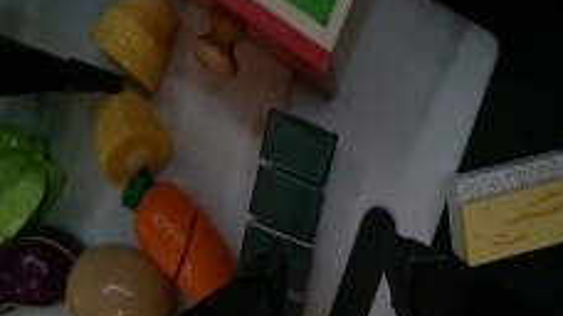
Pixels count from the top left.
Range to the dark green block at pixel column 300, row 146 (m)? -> 0.204
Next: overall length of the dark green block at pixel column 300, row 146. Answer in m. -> 0.035
